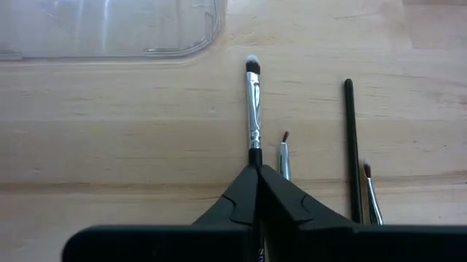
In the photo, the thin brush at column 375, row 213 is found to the right of the gripper.
